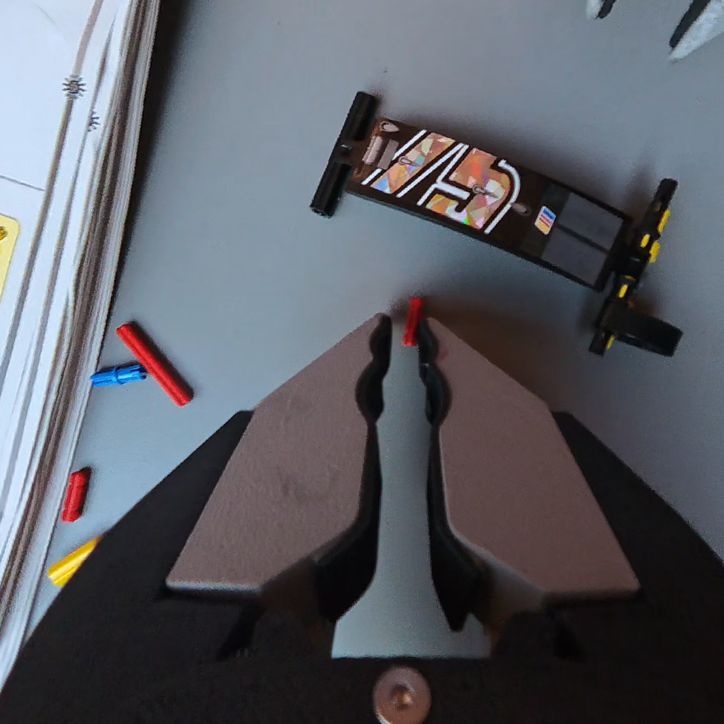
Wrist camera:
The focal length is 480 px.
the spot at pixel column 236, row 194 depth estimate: 0.159 metres
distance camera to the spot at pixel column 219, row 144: 0.159 metres
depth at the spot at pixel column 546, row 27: 0.154 metres
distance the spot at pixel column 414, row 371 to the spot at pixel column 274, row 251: 0.060 metres
